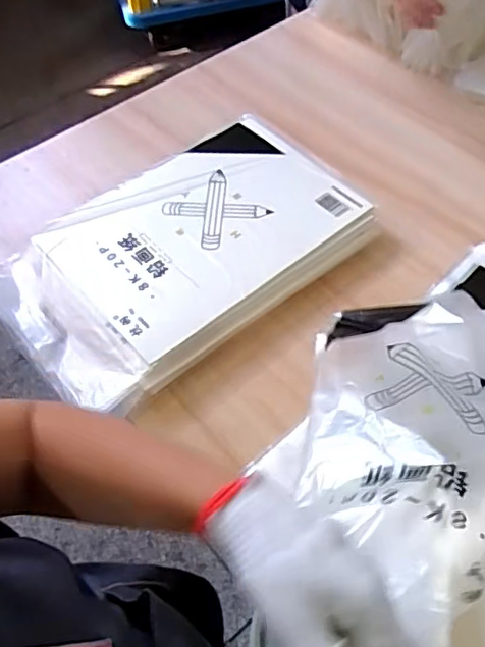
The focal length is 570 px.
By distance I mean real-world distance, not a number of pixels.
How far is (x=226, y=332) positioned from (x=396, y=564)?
1.205 ft

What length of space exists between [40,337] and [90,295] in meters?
0.078

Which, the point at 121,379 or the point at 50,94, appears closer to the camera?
the point at 121,379

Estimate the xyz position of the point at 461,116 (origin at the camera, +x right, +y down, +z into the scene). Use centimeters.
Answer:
(35.0, -32.3, 91.8)

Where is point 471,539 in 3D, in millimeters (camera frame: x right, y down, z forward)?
(159, 151, 375)

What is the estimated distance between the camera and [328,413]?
507mm

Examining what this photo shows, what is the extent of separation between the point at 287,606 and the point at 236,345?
1.378ft

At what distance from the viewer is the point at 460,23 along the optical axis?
0.904 metres

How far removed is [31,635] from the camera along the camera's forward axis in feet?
0.895

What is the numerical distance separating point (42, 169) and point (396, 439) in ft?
2.268

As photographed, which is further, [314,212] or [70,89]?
[70,89]

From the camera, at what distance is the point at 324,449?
0.475 m

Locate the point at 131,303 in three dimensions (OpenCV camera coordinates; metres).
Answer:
(-0.130, -0.020, 0.698)

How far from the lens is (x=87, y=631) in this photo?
1.024 feet

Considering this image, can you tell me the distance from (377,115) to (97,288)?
55.3 cm

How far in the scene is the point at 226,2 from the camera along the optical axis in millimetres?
2266

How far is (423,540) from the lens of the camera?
376 mm

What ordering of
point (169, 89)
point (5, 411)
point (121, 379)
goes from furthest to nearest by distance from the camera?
point (169, 89)
point (121, 379)
point (5, 411)

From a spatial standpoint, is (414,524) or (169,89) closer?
(414,524)

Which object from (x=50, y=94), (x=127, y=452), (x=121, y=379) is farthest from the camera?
(x=50, y=94)

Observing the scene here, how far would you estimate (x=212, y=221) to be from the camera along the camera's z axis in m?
0.772

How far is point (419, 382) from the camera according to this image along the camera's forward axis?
49.6 centimetres

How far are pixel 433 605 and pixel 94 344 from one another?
472 mm
